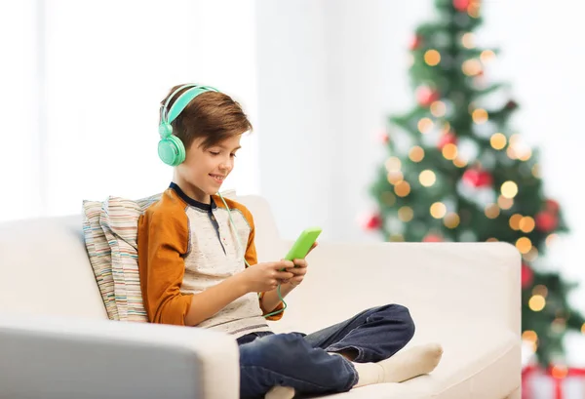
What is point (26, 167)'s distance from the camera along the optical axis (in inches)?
120

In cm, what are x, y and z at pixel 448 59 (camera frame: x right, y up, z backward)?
(69, 62, -388)

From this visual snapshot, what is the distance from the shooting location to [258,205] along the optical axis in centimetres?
267

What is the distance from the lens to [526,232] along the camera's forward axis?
146 inches

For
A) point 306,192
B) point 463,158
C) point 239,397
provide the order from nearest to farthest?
point 239,397 → point 463,158 → point 306,192

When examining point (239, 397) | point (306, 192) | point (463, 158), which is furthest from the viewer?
point (306, 192)

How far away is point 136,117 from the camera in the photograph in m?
3.48

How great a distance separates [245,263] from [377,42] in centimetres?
293

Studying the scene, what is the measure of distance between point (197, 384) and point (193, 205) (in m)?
0.80

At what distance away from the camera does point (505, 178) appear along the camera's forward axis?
3.75 meters

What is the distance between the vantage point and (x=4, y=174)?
295cm

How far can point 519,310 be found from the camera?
254 centimetres

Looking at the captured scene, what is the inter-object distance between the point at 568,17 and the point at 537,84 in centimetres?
35

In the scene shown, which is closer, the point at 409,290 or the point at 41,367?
the point at 41,367

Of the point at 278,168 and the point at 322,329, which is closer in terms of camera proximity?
the point at 322,329

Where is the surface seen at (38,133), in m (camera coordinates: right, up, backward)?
(-0.89, 0.23, -3.09)

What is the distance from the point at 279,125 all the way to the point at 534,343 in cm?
171

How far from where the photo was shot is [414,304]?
256 centimetres

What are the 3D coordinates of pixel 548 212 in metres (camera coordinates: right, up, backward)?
(1.08, -0.05, -3.71)

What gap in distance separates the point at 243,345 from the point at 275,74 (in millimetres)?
3015

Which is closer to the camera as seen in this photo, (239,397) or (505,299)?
(239,397)

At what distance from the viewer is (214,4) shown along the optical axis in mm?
4078

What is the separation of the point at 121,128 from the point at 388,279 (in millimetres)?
1357
